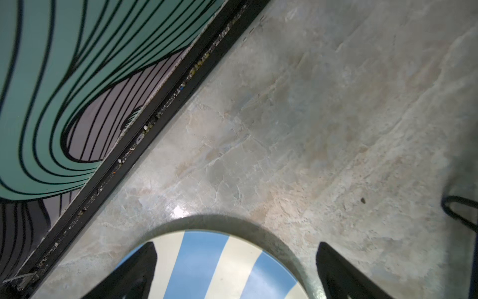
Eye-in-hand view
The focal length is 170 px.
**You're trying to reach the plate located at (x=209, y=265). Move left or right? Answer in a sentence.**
To grasp the plate located at (x=209, y=265), the jaws have to slide left.

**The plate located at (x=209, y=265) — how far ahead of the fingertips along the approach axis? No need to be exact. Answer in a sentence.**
The approach-axis offset between the TCP and the plate located at (x=209, y=265) is 3 centimetres.

